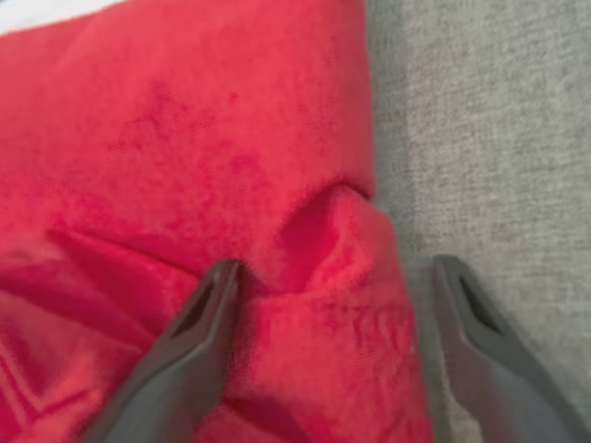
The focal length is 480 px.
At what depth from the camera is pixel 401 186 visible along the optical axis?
3.94 inches

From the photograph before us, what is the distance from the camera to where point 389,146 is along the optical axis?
0.103 metres

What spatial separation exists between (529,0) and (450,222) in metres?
0.047

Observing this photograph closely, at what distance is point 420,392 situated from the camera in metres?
0.086

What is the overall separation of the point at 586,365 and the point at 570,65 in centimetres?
5.4

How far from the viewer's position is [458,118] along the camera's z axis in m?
0.097

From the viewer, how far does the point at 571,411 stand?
6.6 centimetres

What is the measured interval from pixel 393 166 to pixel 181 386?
0.199 feet

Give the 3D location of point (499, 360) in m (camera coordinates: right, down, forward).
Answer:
(0.032, 0.022, 0.074)

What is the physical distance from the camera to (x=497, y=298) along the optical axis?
8.6 cm

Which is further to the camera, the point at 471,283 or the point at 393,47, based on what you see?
the point at 393,47

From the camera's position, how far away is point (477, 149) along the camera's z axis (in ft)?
0.306

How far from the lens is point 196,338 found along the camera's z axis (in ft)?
0.271

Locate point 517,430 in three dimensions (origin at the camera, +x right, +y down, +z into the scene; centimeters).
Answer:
(3.1, 3.0, 6.5)

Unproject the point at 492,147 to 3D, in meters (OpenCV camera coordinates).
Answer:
(0.038, -0.014, 0.092)

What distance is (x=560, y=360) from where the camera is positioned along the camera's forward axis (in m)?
0.079

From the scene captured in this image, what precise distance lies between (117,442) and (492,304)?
0.217ft

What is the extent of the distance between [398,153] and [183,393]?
0.208ft
